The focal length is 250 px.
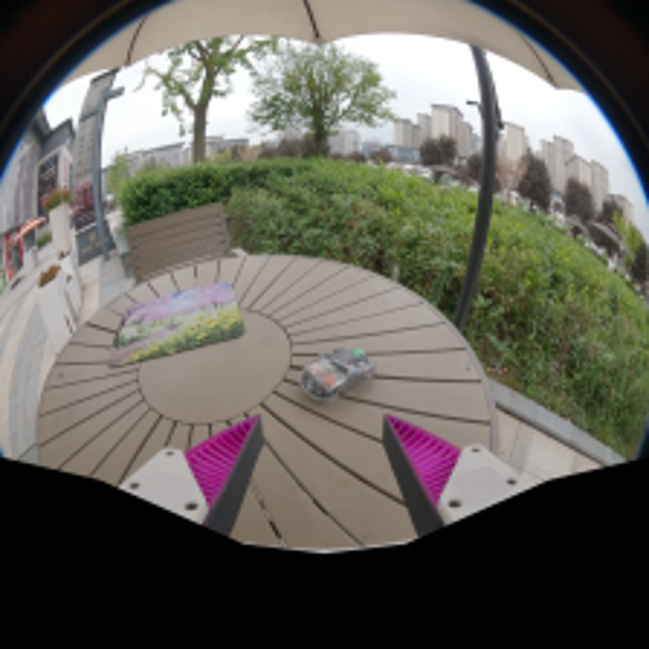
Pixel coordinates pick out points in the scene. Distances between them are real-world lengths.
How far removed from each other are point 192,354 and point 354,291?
13.58 inches

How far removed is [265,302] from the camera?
487mm

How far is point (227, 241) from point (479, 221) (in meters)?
1.079

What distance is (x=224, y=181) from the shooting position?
10.241 ft

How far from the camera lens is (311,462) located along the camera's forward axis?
0.235 m

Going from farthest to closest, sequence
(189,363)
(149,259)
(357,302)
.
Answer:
(149,259)
(357,302)
(189,363)

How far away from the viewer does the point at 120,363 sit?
31.5 cm

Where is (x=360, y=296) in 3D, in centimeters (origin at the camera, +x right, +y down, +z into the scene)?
(7.3, -5.4, 51.4)

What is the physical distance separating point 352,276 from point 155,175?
348.0 centimetres

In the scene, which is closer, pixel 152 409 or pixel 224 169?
pixel 152 409

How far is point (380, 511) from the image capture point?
185 mm

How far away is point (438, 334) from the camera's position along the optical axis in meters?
0.418

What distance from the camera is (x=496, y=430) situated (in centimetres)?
25.0

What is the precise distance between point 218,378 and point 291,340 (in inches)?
5.04

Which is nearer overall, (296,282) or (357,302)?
(357,302)

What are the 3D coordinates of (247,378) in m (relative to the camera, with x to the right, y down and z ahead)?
(-0.105, 0.074, 0.329)

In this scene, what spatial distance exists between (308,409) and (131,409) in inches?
9.81

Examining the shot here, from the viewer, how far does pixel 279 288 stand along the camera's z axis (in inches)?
21.19

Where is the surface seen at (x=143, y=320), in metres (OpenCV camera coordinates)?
(-0.369, -0.007, 0.418)

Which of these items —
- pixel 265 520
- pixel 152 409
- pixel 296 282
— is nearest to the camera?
pixel 265 520

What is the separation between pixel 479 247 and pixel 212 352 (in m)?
0.826

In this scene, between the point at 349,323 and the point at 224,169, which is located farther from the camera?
the point at 224,169

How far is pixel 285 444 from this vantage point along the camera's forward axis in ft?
0.823
